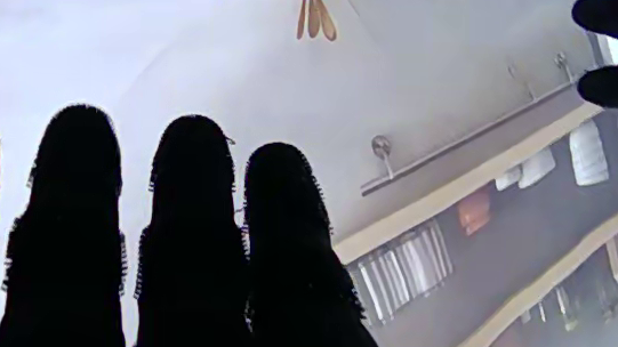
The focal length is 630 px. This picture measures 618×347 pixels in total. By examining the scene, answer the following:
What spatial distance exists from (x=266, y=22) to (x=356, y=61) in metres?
0.157

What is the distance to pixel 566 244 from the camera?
118.1cm

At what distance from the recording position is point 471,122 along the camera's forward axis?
102.4 cm

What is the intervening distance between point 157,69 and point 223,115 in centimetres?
10.1

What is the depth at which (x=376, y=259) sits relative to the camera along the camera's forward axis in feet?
2.939

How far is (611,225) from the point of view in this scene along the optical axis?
1.276 meters

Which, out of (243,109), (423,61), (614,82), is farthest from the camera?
(423,61)

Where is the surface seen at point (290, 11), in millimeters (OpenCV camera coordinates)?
(-25, -206, 787)

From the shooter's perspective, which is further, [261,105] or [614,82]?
[261,105]

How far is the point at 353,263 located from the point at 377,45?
0.300 meters

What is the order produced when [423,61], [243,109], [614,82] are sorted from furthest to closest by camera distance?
[423,61]
[243,109]
[614,82]

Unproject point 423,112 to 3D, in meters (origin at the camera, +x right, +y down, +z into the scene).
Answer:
(0.160, -0.092, 0.952)

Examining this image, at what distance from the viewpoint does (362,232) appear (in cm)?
87.9

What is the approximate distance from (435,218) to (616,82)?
690 millimetres

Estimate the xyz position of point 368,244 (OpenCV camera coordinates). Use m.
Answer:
(0.074, 0.093, 0.886)

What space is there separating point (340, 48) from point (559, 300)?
0.611 metres

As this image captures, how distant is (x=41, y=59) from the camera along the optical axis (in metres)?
0.580

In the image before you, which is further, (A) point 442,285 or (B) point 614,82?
(A) point 442,285

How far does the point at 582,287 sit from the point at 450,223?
35.7 centimetres

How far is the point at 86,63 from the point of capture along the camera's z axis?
2.008 ft

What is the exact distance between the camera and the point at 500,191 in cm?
106.9

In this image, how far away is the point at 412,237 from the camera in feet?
3.091
